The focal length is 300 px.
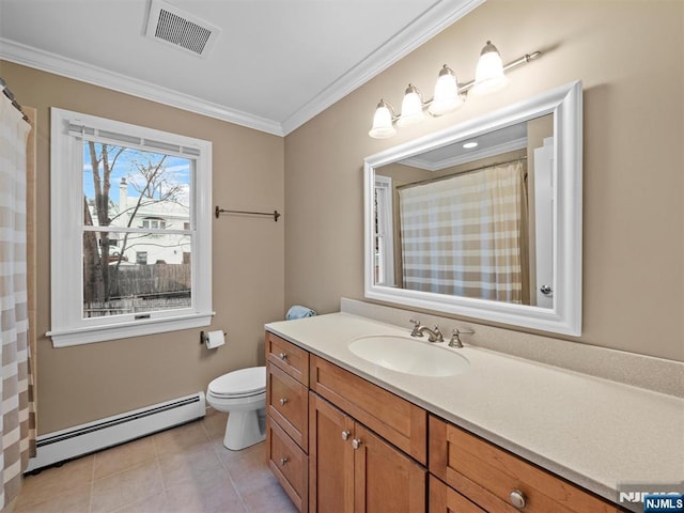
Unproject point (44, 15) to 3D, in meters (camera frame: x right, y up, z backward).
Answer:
(-1.47, 1.19, -1.49)

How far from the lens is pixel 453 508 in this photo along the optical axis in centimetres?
79

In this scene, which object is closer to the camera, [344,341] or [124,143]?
[344,341]

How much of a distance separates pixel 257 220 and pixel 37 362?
168 cm

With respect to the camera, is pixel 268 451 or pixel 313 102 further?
pixel 313 102

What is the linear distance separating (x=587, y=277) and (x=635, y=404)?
15.8 inches

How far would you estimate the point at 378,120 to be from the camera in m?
1.62

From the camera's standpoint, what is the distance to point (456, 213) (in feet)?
4.77

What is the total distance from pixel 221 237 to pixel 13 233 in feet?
3.92

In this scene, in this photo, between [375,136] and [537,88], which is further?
[375,136]

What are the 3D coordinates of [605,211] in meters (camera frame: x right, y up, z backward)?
(0.87, 0.15, -1.00)

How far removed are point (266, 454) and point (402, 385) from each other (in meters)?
1.26

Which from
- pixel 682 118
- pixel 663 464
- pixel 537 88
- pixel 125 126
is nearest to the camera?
pixel 663 464

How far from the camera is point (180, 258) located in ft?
7.79

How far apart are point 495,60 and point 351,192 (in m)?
1.07

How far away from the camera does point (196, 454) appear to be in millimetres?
1943

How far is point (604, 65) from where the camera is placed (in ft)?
3.26

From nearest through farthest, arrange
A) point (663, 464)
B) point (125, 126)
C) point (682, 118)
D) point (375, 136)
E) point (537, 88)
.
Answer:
point (663, 464), point (682, 118), point (537, 88), point (375, 136), point (125, 126)

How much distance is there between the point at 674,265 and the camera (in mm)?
875

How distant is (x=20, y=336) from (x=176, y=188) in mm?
1294

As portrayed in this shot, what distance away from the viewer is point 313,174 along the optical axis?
2.40 metres

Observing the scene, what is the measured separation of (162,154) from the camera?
227 centimetres

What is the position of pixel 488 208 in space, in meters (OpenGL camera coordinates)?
(0.65, 0.21, -1.33)
